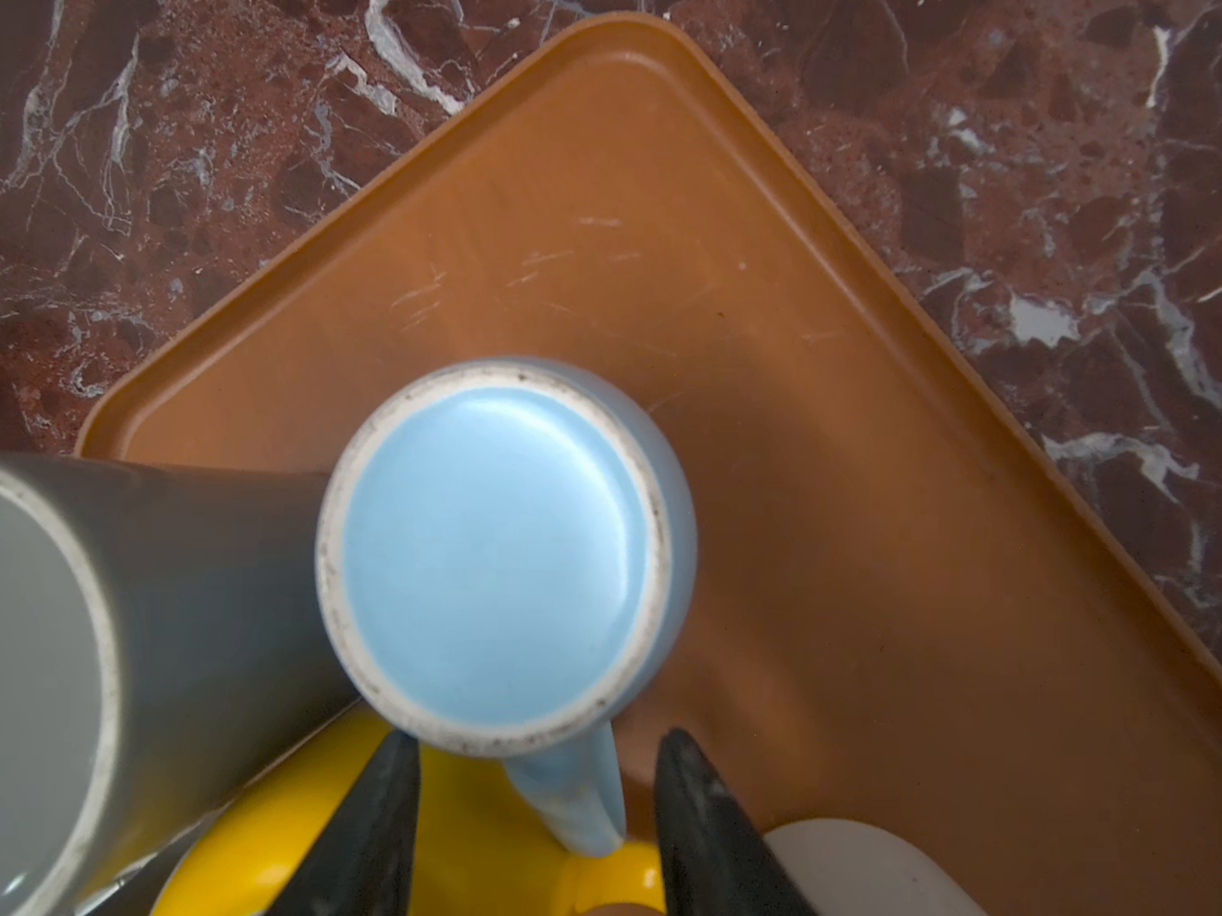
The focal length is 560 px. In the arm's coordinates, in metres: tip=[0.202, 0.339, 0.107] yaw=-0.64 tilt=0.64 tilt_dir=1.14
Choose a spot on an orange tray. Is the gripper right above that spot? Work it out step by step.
Orange tray: at (618, 189)
Where the gripper would land: (567, 640)
Error right in the picture ≈ 0.020 m
Error up in the picture ≈ 0.147 m
Picture right, in the arm's axes = (cos(yaw), sin(yaw)) = (cos(-0.64), sin(-0.64)) = (0.802, -0.597)
Picture up, in the arm's axes = (-sin(yaw), cos(yaw)) = (0.597, 0.802)
Move = error right × picture right + error up × picture up = 0.020 × (0.802, -0.597) + 0.147 × (0.597, 0.802) = (0.104, 0.106) m
Target = tip + move = (0.202, 0.339) + (0.104, 0.106) = (0.306, 0.445) m
Distance to move = √(0.104² + 0.106²) = 0.148 m
Lined up (within 0.02 m)? 0.148 ≥ 0.02, so no
